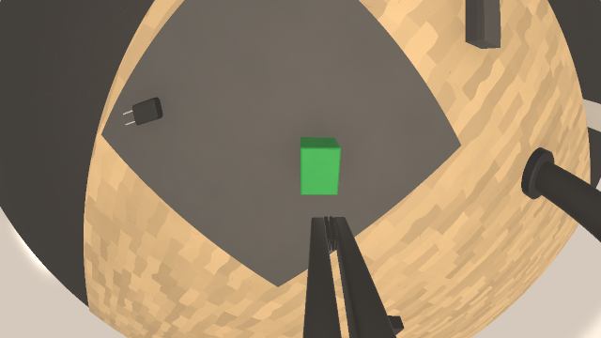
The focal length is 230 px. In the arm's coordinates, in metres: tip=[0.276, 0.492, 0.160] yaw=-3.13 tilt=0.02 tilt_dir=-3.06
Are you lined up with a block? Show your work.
Block: at (319, 165)
Going straight down, the gripper lands at: (316, 164)
Offset right in the image ≈ 0.003 m
Offset up in the image ≈ -0.001 m
Image right, in the arm's axes = (cos(yaw), sin(yaw)) = (cos(-3.13), sin(-3.13)) = (-1.000, -0.012)
Image up, in the arm's axes = (-sin(yaw), cos(yaw)) = (0.012, -1.000)
Move = offset right · image right + offset up · image up = 0.003 · (-1.000, -0.012) + (-0.001) · (0.012, -1.000) = (-0.003, 0.001) m
Goal = tip + move = (0.276, 0.492) + (-0.003, 0.001) = (0.273, 0.493) m
Length of the move = √((-0.003)² + 0.001²) = 0.003 m
Lined up (within 0.02 m)? 0.003 < 0.02, so yes
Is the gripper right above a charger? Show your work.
Charger: at (146, 111)
Going straight down, the gripper lands at: (316, 164)
Offset right in the image ≈ -0.174 m
Offset up in the image ≈ 0.052 m
Image right, in the arm's axes = (cos(yaw), sin(yaw)) = (cos(-3.13), sin(-3.13)) = (-1.000, -0.012)
Image up, in the arm's axes = (-sin(yaw), cos(yaw)) = (0.012, -1.000)
Move = offset right · image right + offset up · image up = -0.174 · (-1.000, -0.012) + 0.052 · (0.012, -1.000) = (0.175, -0.050) m
Goal = tip + move = (0.276, 0.492) + (0.175, -0.050) = (0.451, 0.442) m
Length of the move = √(0.175² + (-0.050)²) = 0.182 m
Lined up (within 0.02 m)? 0.182 ≥ 0.02, so no
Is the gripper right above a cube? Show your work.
Cube: at (396, 323)
Going straight down, the gripper lands at: (316, 164)
Offset right in the image ≈ 0.171 m
Offset up in the image ≈ -0.332 m
Image right, in the arm's axes = (cos(yaw), sin(yaw)) = (cos(-3.13), sin(-3.13)) = (-1.000, -0.012)
Image up, in the arm's axes = (-sin(yaw), cos(yaw)) = (0.012, -1.000)
Move = offset right · image right + offset up · image up = 0.171 · (-1.000, -0.012) + (-0.332) · (0.012, -1.000) = (-0.175, 0.330) m
Goal = tip + move = (0.276, 0.492) + (-0.175, 0.330) = (0.101, 0.822) m
Length of the move = √((-0.175)² + 0.330²) = 0.374 m
Lined up (within 0.02 m)? 0.374 ≥ 0.02, so no
